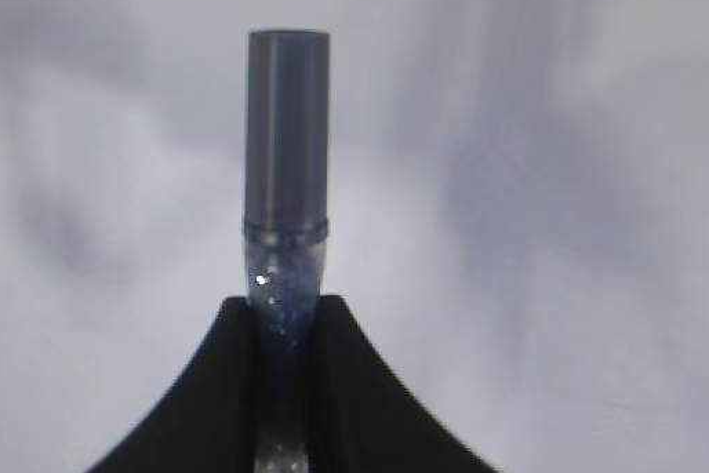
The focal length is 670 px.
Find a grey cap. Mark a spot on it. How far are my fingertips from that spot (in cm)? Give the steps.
Where the fingertips would meet: at (279, 315), depth ≈ 12.1 cm
Grey cap: at (287, 116), depth ≈ 10.0 cm
Forward = object depth - fingertip depth = 10.0 - 12.1 = -2.1 cm
Right of the fingertips ≈ 0.1 cm
Down from the fingertips ≈ -3.4 cm
Total distance = √(forward² + right² + down²) = √((-2.1)² + 0.1² + (-3.4)²) = 4.0 cm
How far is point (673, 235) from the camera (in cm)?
17.4
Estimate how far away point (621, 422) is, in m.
0.189
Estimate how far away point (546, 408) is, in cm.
18.8
